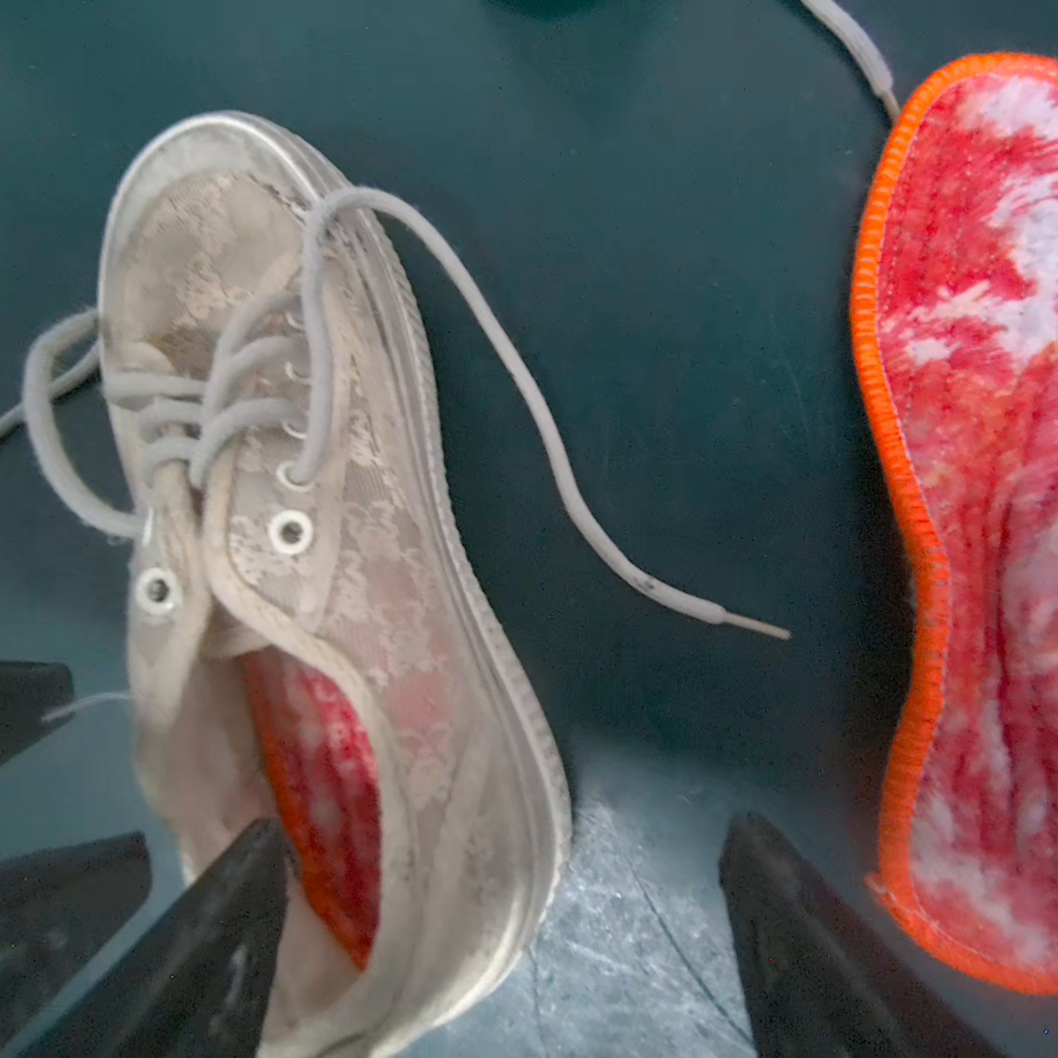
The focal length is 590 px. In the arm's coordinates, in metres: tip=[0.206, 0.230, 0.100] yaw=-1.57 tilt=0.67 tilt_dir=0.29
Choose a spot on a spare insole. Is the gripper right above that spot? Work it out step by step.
Spare insole: pixel (1024, 511)
Spot straight below the gripper: (568, 757)
Offset right in the picture ~ 0.120 m
Offset up in the picture ~ 0.064 m
Picture right, in the arm's axes = (cos(yaw), sin(yaw)) = (cos(-1.57), sin(-1.57)) = (0.001, -1.000)
Picture up, in the arm's axes = (-sin(yaw), cos(yaw)) = (1.000, 0.001)
Move = offset right * picture right + offset up * picture up = 0.120 * (0.001, -1.000) + 0.064 * (1.000, 0.001) = (0.064, -0.120) m
New position = tip + move = (0.206, 0.230) + (0.064, -0.120) = (0.270, 0.110) m
Length of the move = sqrt(0.064**2 + (-0.120)**2) = 0.136 m
Lined up (within 0.02 m)? 0.136 >= 0.02, so no
